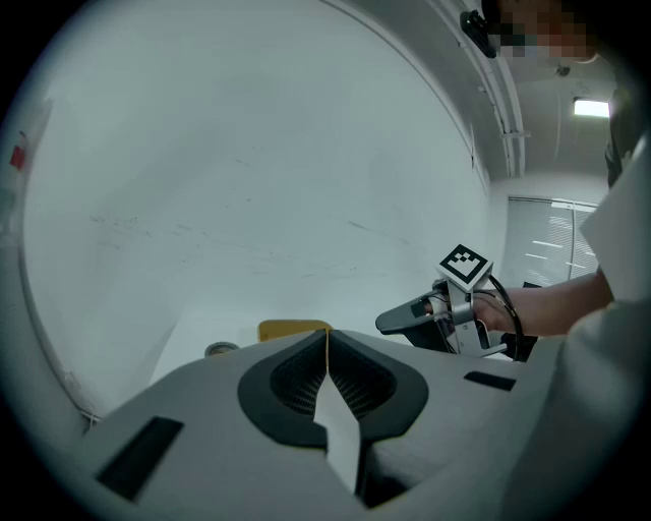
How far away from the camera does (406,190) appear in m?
0.561

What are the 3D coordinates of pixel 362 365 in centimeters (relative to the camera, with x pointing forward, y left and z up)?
(7.2, -1.9, -5.8)

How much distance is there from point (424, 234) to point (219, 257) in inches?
32.69

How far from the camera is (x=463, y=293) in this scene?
155 mm

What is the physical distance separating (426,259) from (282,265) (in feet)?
2.436

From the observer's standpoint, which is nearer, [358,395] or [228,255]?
[358,395]

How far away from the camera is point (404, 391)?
0.045m

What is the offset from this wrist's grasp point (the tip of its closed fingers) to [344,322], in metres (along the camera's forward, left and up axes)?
(0.375, -0.049, -0.154)

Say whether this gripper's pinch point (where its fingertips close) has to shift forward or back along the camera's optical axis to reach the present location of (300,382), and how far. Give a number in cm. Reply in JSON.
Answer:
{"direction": "back", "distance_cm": 3.4}

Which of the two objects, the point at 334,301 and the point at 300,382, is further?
the point at 334,301

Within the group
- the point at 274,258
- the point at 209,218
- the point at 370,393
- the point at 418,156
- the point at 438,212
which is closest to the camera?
the point at 370,393

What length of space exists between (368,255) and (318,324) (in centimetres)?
27.8

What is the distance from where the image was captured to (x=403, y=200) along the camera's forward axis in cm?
55.8

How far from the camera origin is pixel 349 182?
42.3 centimetres

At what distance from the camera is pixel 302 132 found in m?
0.329

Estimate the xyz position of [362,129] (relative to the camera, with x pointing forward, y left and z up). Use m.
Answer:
(0.410, -0.117, 0.428)

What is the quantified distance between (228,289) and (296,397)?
32.2 cm

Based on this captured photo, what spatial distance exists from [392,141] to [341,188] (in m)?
0.337

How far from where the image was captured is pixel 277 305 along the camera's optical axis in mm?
380

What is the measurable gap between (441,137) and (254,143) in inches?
44.60

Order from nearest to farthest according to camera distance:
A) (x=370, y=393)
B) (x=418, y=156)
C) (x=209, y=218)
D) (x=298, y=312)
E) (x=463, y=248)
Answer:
(x=370, y=393) < (x=463, y=248) < (x=209, y=218) < (x=298, y=312) < (x=418, y=156)

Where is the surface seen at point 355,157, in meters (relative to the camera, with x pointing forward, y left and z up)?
(0.418, -0.087, 0.315)

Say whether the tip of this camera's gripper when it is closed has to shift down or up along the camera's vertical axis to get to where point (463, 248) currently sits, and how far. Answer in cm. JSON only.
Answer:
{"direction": "up", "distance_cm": 7.0}

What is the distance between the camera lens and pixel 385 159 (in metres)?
0.476

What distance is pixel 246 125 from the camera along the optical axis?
0.264 m

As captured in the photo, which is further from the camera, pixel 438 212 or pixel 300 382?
pixel 438 212

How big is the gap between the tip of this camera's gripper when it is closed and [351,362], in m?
0.032
